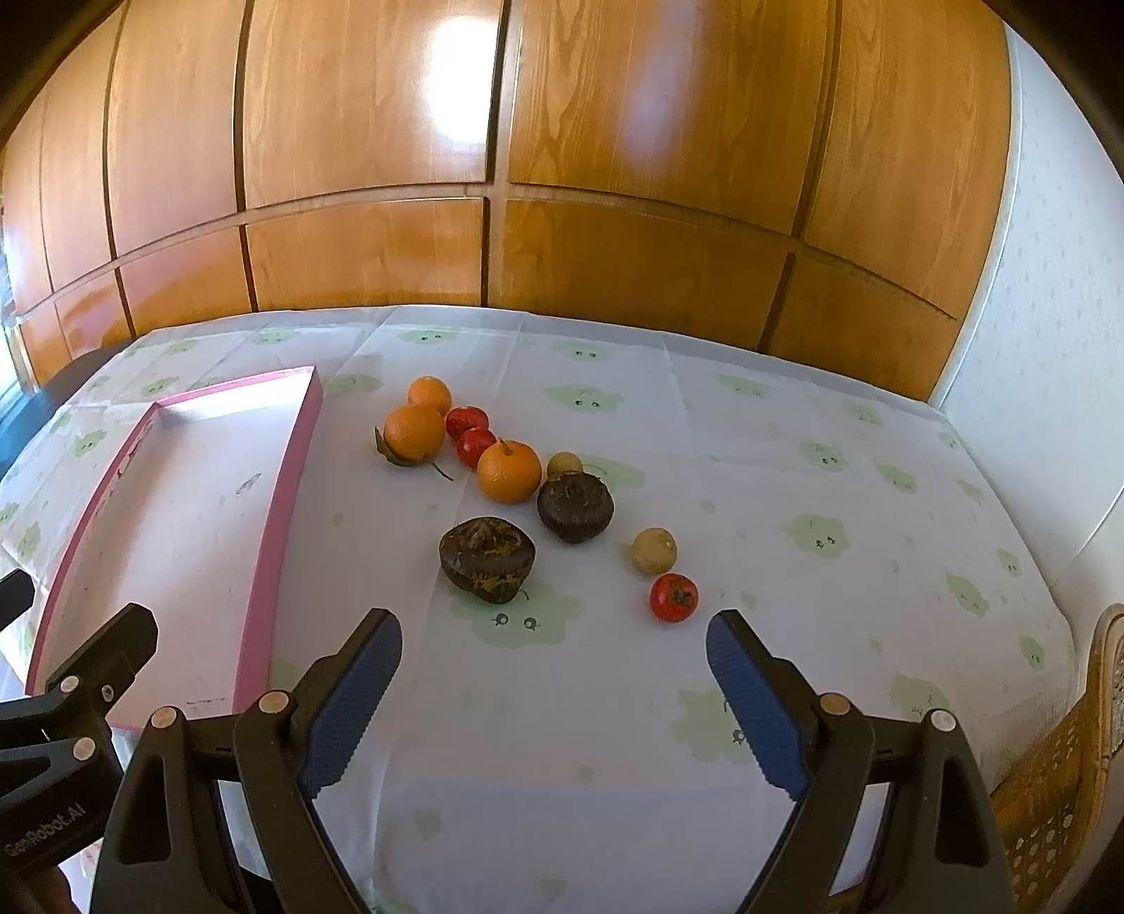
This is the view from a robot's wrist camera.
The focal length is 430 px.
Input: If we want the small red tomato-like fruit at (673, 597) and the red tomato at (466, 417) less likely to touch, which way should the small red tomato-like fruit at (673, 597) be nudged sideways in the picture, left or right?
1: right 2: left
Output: 1
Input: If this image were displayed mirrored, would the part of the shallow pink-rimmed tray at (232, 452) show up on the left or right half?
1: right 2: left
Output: 1
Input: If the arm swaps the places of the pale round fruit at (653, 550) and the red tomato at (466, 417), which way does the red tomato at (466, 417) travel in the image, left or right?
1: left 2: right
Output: 2
